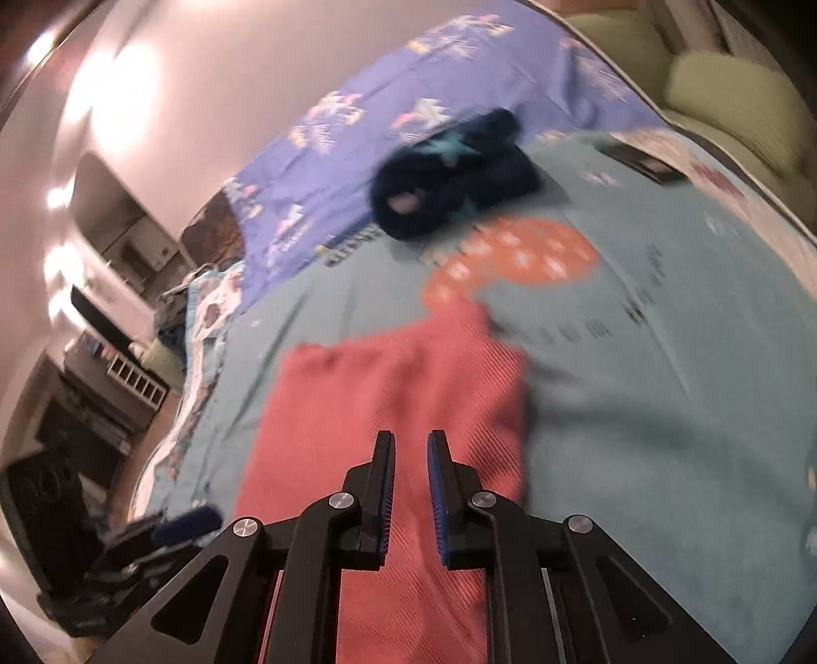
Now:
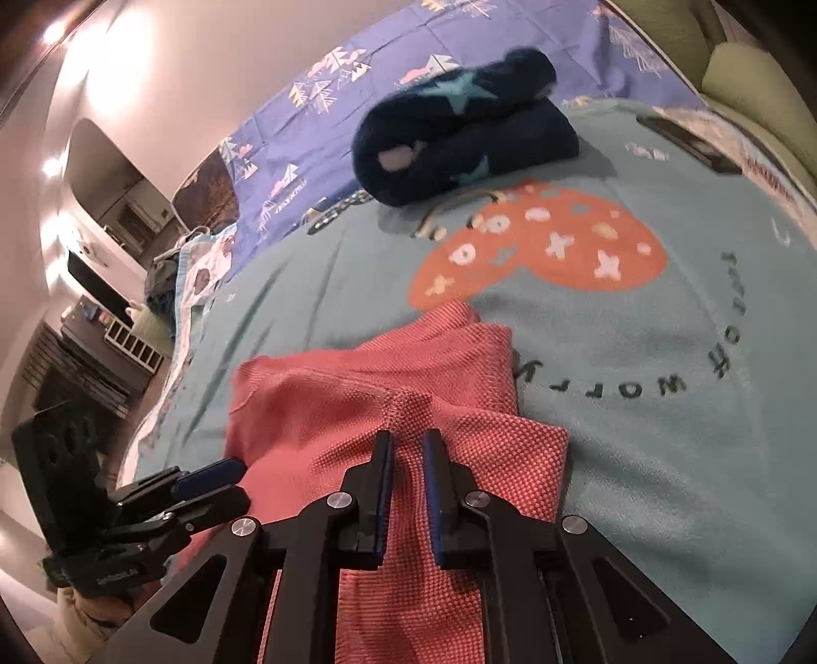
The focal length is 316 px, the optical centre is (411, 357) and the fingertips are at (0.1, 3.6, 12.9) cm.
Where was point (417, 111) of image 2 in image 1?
[416, 165]
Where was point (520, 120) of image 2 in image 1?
[495, 167]
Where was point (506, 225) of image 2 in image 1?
[486, 248]
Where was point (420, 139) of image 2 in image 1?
[419, 187]
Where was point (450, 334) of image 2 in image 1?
[457, 329]
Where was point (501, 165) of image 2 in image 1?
[482, 203]
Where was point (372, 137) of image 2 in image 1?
[384, 188]
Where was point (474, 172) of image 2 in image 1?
[460, 210]
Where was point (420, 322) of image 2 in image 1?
[432, 319]
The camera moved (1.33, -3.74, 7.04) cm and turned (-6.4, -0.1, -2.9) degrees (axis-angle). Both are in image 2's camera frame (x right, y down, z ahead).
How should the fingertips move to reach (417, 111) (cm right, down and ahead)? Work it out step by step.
Same point in image 1: (416, 165)
Lens distortion: too large to triangulate
Depth ≈ 19.4 cm
Right of the camera ≈ 0.5 cm
Down from the camera ≈ -19.6 cm
Offset = (right, down, depth) - fingertips = (0.5, -19.6, 19.4) - (0.1, 3.6, 12.9) = (0.4, -23.2, 6.5) cm
Would closing now pinch that exact spot? no
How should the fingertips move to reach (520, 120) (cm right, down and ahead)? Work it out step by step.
Same point in image 1: (495, 167)
Lens distortion: too large to triangulate
Depth ≈ 19.5 cm
Right of the camera ≈ 9.1 cm
Down from the camera ≈ -19.7 cm
Offset = (right, down, depth) - fingertips = (9.1, -19.7, 19.5) - (0.1, 3.6, 12.9) = (9.0, -23.3, 6.6) cm
Would closing now pinch that exact spot? no
